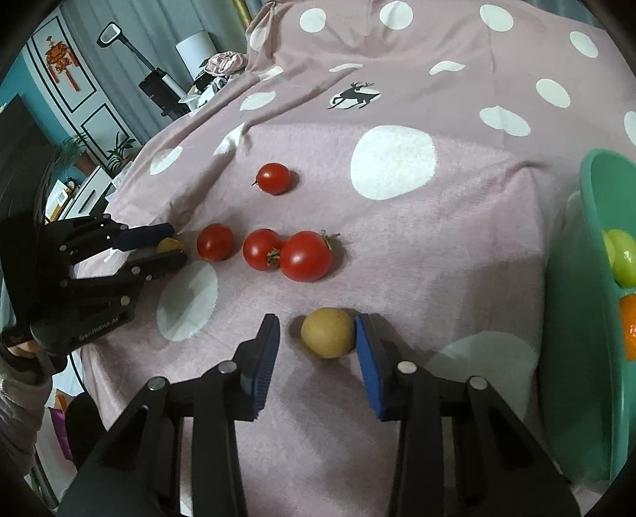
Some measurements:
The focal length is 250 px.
sensor-to-point x=269, y=217 distance (cm) = 19.2
point x=322, y=387 → point x=263, y=129 length (cm) = 24.2
point x=294, y=413 to point x=466, y=401 straight line (cm) = 8.5
closest to lens, point x=294, y=413 or point x=263, y=129 = point x=294, y=413
deeper of point x=483, y=222 and point x=466, y=401 = point x=483, y=222
point x=514, y=200 camera depth (cm) = 11.3
point x=322, y=387 camera range (cm) = 11.3
